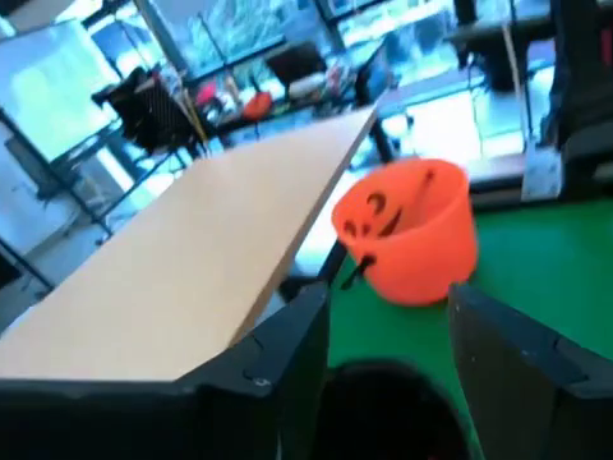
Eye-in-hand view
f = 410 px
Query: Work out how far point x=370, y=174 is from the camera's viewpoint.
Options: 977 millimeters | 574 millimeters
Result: 574 millimeters
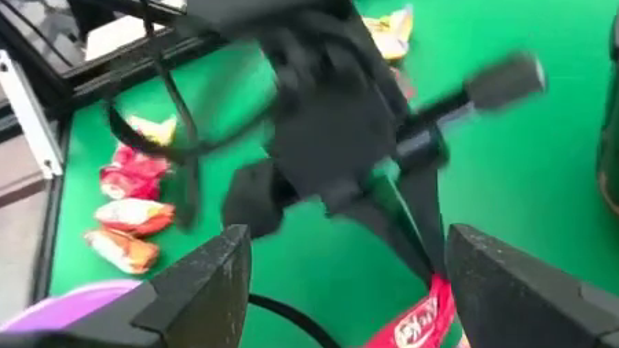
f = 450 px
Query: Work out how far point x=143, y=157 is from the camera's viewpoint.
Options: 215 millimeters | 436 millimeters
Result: 436 millimeters
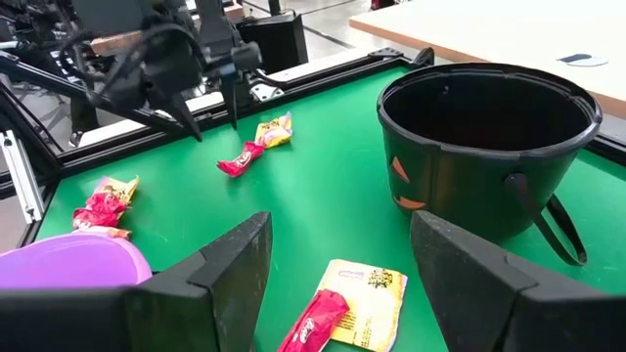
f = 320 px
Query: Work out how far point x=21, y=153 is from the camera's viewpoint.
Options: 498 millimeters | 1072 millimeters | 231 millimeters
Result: 498 millimeters
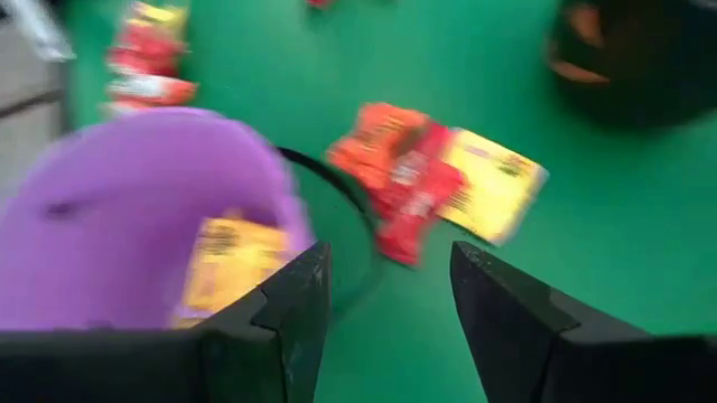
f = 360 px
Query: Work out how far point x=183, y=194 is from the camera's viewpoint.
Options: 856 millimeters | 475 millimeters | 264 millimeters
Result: 264 millimeters
